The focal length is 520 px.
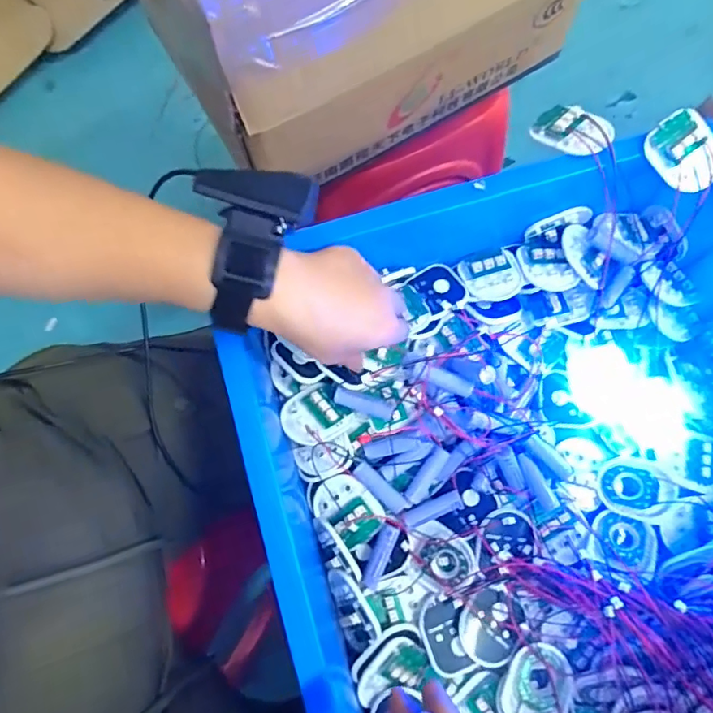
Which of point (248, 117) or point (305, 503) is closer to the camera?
point (248, 117)

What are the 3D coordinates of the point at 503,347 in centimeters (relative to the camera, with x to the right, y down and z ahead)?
(12.7, -0.8, 44.6)

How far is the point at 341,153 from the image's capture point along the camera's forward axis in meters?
0.457

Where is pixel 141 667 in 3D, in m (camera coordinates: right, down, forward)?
(-0.142, 0.205, 0.337)

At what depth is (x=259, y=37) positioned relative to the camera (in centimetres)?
32.6

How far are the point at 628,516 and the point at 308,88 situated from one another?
16.13 inches

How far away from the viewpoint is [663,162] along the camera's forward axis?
388 mm

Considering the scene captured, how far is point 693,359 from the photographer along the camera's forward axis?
44.0cm

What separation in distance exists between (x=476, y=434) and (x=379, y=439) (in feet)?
0.263

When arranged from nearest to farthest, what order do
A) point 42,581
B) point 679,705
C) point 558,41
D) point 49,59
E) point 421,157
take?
point 42,581 < point 679,705 < point 558,41 < point 421,157 < point 49,59

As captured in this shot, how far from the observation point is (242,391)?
0.422 metres

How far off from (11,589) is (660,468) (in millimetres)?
453

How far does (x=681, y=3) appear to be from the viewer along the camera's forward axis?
3.787 ft

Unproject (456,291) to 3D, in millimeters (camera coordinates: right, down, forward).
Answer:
(87, -55, 449)

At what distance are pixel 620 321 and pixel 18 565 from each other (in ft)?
1.518

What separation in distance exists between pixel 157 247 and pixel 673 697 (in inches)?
18.20

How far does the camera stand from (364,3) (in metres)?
0.341

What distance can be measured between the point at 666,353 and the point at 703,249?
0.302 feet

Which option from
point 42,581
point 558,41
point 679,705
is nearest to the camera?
point 42,581

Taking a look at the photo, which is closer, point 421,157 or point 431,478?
point 431,478

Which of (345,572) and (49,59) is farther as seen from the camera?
(49,59)

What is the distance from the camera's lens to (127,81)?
1.242 m

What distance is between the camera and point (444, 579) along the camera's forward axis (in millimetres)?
410
